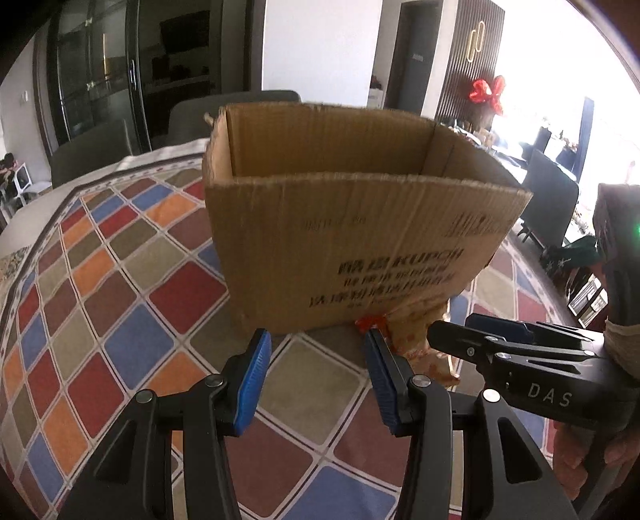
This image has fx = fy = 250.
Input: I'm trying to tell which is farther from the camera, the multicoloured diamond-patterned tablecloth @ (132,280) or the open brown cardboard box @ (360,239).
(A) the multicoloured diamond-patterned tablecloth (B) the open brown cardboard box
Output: A
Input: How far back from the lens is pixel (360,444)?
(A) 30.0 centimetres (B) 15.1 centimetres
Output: B
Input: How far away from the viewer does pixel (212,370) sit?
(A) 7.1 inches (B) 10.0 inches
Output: A
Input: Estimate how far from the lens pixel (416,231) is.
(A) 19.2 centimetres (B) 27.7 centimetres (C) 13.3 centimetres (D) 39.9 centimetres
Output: C
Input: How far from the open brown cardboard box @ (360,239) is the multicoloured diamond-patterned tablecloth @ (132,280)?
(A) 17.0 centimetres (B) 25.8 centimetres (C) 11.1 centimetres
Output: B
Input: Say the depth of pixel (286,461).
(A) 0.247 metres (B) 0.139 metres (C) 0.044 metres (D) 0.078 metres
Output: B
